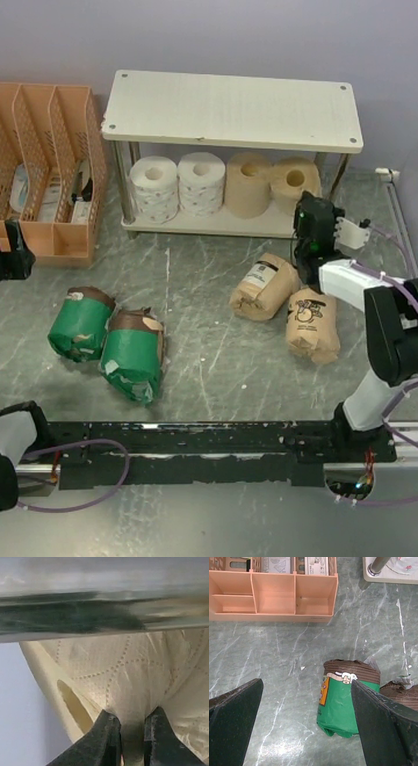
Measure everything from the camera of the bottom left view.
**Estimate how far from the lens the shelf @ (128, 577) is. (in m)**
0.103 m.

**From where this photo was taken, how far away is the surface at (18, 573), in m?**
0.099 m.

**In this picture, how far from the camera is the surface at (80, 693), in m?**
0.148 m.

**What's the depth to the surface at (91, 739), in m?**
0.106 m.

